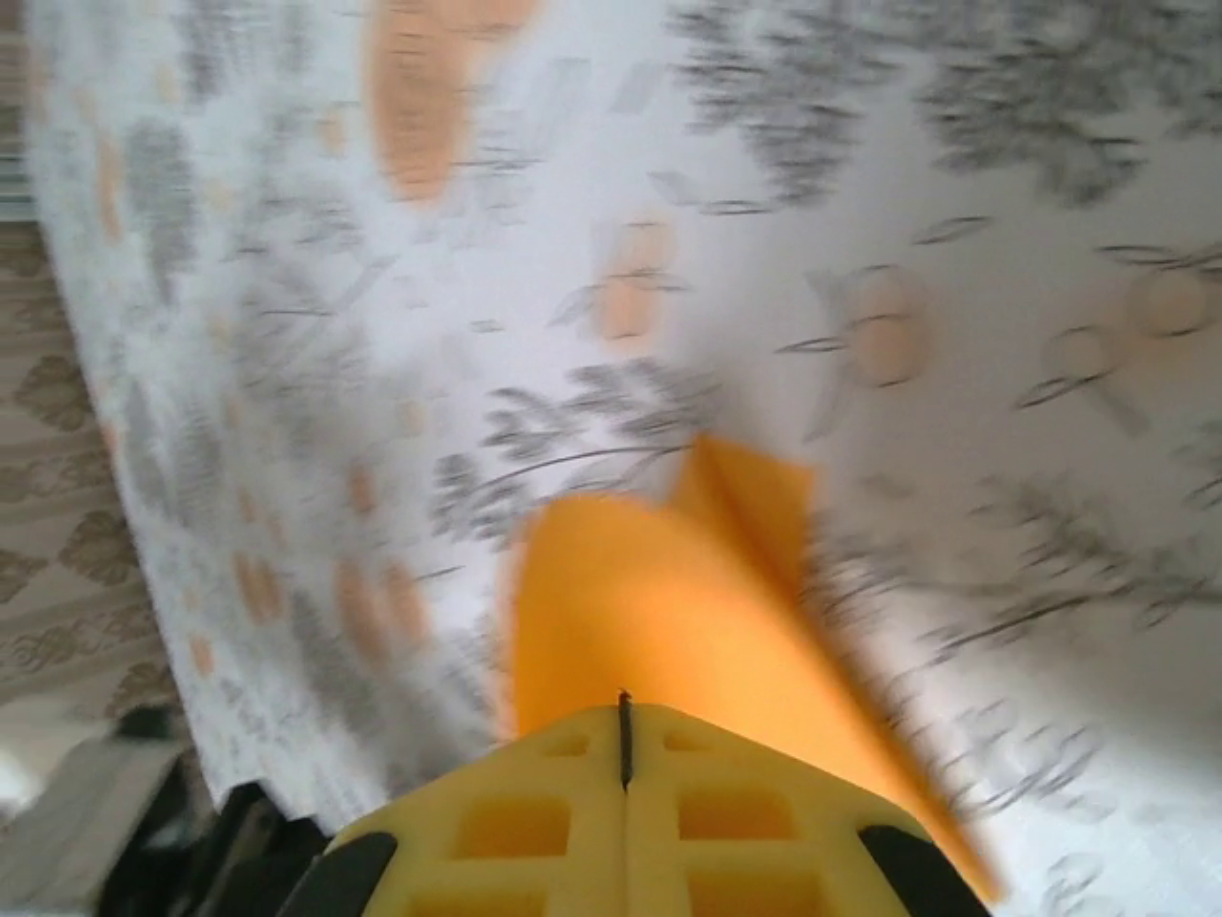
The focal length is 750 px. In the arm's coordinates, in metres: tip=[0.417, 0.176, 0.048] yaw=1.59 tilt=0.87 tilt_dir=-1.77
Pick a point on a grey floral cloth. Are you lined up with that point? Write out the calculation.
Grey floral cloth: at (417, 268)
Spot straight below the gripper: (776, 655)
Error right in the image ≈ -0.106 m
Error up in the image ≈ 0.056 m
Image right, in the arm's axes = (cos(yaw), sin(yaw)) = (cos(1.59), sin(1.59)) = (-0.019, 1.000)
Image up, in the arm's axes = (-sin(yaw), cos(yaw)) = (-1.000, -0.019)
Move = error right * image right + error up * image up = -0.106 * (-0.019, 1.000) + 0.056 * (-1.000, -0.019) = (-0.054, -0.107) m
Goal = tip + move = (0.417, 0.176) + (-0.054, -0.107) = (0.363, 0.069) m
Length of the move = sqrt((-0.054)^2 + (-0.107)^2) = 0.120 m
Lined up (within 0.02 m)? 0.120 >= 0.02, so no
